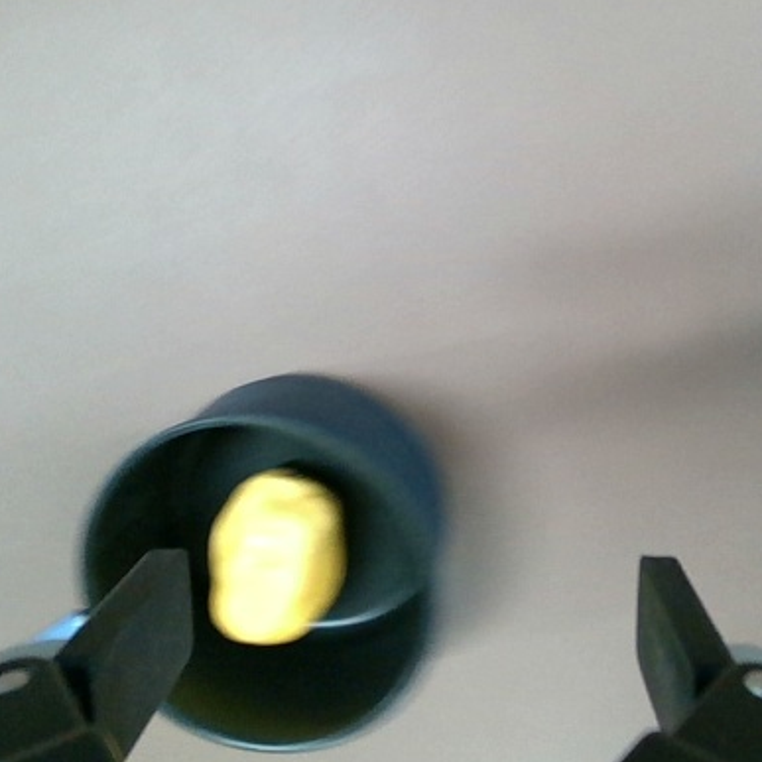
Side offset from my fingertips to the potato located at (x=276, y=558)? [cm] No need to be exact. Answer in JSON. Positive means right.

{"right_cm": -8}

Looking at this frame, how far are the fingertips from the pot located at (x=310, y=696)? [cm] No need to be exact. Answer in JSON.

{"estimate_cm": 27}

Along the gripper's axis, how far is the potato located at (x=276, y=558) ahead of the jaws? [cm] No need to be exact. Answer in JSON.

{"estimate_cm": 18}

